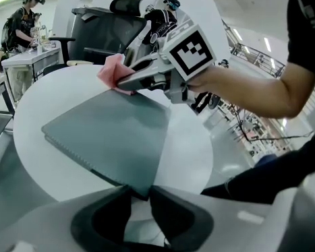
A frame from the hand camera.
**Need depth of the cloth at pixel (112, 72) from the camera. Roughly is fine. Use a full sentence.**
The depth at the cloth at pixel (112, 72) is 18 cm.

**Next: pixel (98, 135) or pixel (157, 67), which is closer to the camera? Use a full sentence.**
Between pixel (98, 135) and pixel (157, 67), the one more in the foreground is pixel (98, 135).

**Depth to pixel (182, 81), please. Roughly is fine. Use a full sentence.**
Pixel (182, 81) lies at roughly 18 cm from the camera.

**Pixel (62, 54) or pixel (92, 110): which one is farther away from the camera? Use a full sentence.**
When pixel (62, 54) and pixel (92, 110) are compared by camera distance, the farther is pixel (62, 54).

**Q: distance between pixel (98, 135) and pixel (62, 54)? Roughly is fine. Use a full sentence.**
A string stretched from pixel (98, 135) to pixel (62, 54) would measure 116 cm.

